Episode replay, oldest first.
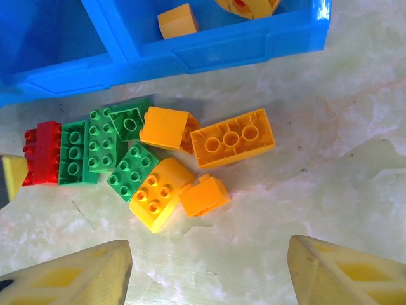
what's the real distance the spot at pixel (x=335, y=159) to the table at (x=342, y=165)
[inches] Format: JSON {"result_in": 0.3}
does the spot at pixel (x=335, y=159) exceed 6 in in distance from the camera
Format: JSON {"result": true}
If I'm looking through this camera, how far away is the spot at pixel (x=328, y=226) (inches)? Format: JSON {"result_in": 7.3}
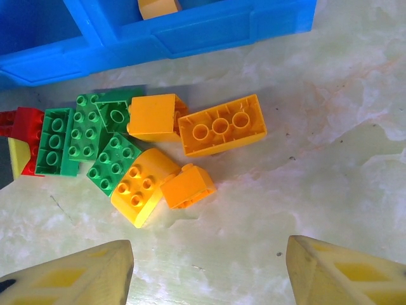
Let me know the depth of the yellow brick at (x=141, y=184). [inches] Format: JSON {"result_in": 7.9}
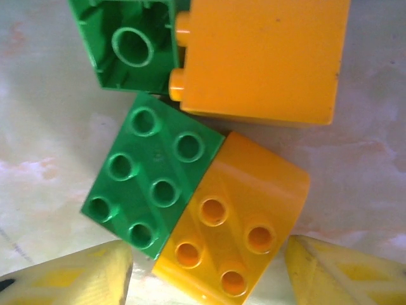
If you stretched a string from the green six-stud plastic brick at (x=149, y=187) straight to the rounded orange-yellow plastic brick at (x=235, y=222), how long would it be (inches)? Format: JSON {"result_in": 1.1}
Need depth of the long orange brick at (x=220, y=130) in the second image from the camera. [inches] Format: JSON {"result_in": 7.7}
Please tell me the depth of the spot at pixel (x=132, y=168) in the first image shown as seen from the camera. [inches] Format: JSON {"result_in": 8.9}
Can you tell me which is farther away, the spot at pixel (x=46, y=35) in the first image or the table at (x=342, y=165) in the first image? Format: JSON {"result": "spot at pixel (x=46, y=35) in the first image"}
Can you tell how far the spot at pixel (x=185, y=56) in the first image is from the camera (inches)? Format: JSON {"result_in": 7.8}
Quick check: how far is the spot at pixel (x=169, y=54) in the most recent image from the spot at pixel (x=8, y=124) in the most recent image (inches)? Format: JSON {"result_in": 3.4}
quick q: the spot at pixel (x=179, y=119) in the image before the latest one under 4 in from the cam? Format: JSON {"result": false}
